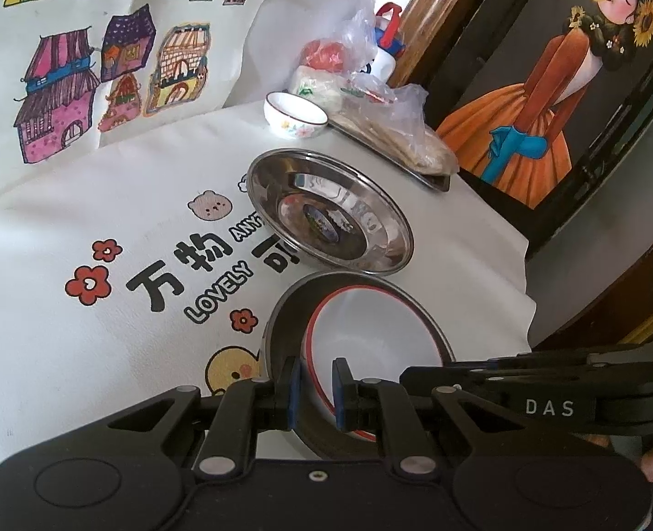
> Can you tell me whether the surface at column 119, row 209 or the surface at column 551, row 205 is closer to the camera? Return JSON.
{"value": "surface at column 119, row 209"}
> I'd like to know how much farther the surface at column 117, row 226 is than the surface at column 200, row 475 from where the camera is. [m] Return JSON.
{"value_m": 0.168}
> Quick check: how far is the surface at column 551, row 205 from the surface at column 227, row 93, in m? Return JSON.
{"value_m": 1.322}
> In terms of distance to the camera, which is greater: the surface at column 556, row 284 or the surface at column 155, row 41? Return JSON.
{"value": "surface at column 556, row 284"}
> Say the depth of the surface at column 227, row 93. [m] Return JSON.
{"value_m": 0.393}
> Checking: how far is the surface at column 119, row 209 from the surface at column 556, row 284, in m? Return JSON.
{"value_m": 1.643}
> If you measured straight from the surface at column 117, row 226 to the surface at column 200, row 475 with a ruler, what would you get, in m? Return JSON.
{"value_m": 0.225}
